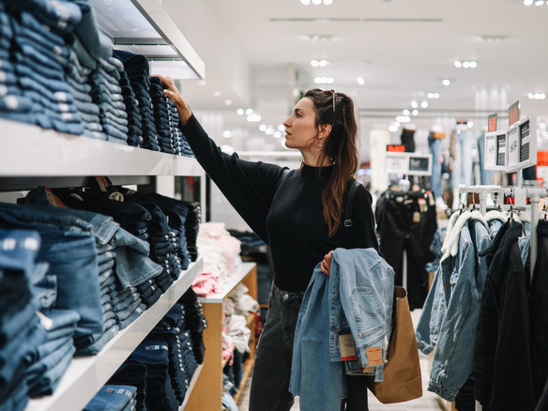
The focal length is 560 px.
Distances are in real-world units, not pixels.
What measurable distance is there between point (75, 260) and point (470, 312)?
1.84 meters

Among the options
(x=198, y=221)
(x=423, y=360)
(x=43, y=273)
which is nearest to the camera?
(x=43, y=273)

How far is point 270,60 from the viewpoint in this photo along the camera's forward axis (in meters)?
10.5

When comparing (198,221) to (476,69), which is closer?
(198,221)

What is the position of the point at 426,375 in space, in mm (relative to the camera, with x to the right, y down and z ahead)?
(1230, 1374, 4496)

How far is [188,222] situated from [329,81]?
400 inches

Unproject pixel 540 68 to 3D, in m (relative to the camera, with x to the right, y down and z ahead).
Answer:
(5.18, -2.65, 10.71)

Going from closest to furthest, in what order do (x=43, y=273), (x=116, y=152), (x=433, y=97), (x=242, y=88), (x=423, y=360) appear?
(x=43, y=273), (x=116, y=152), (x=423, y=360), (x=242, y=88), (x=433, y=97)

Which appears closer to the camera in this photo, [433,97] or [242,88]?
[242,88]

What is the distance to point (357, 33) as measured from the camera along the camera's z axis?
8.28m

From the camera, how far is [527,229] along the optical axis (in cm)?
238

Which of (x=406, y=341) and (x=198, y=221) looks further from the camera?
(x=198, y=221)

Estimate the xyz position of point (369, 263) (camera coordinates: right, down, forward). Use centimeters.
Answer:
(34, 20, 198)

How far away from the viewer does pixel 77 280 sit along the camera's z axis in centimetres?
112

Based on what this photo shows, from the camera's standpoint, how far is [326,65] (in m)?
10.5

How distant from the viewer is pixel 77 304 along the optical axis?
44.6 inches

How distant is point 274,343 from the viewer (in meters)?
2.14

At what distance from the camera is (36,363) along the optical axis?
92 centimetres

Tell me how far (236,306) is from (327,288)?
2.14 metres

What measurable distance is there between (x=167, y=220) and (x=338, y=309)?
697mm

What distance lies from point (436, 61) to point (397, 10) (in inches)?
134

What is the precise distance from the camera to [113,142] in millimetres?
1368

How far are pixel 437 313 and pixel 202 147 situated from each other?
4.83 feet
